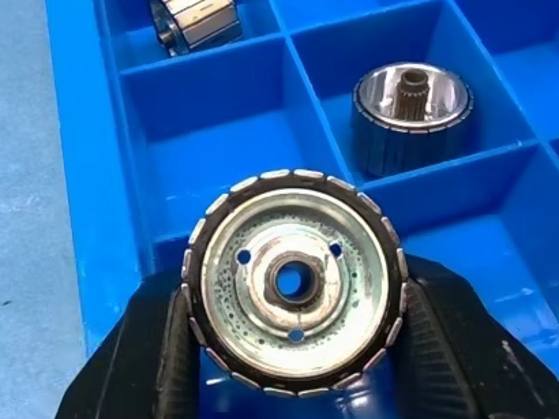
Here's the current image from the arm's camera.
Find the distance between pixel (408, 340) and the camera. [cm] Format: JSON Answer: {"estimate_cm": 8.6}
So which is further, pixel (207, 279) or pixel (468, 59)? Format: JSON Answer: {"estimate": "pixel (468, 59)"}
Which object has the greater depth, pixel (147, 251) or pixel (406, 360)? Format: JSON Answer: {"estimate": "pixel (147, 251)"}
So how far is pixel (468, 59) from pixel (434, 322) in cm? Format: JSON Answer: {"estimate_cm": 10.4}
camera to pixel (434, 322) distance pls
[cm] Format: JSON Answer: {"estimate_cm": 7.8}
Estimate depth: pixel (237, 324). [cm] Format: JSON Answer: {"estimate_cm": 9.2}
